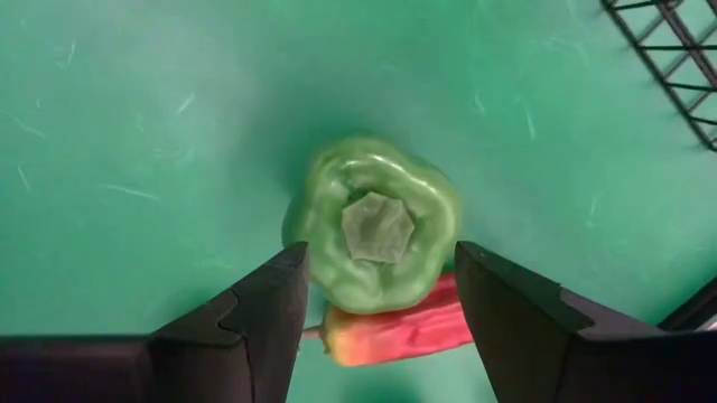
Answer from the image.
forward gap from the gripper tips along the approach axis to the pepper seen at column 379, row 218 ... 3.9 centimeters
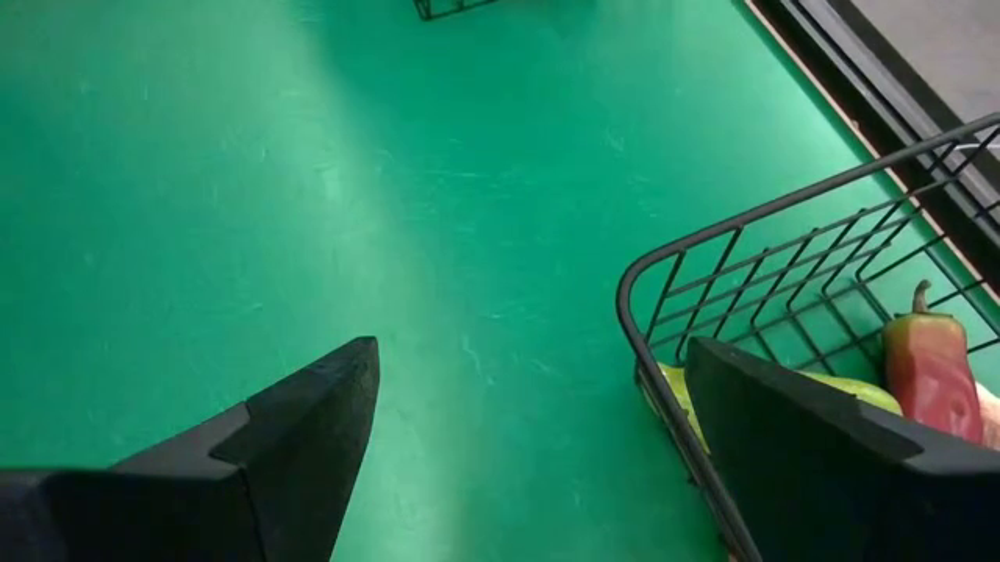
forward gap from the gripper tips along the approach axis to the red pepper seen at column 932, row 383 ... 11.8 centimeters
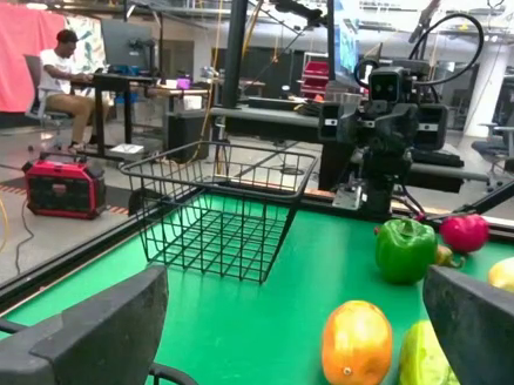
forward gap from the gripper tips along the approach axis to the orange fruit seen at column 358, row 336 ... 14.9 centimeters
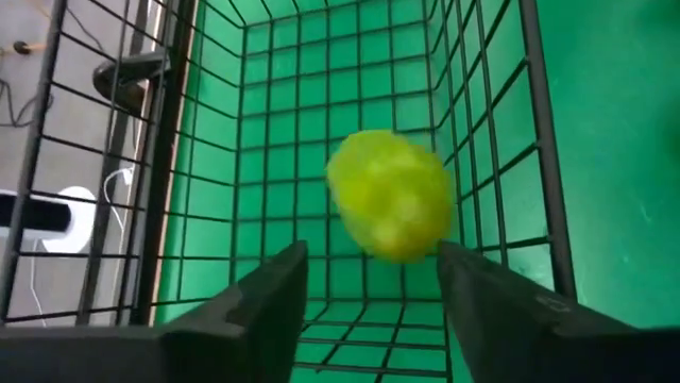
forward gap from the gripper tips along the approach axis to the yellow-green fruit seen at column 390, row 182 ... 1.9 centimeters
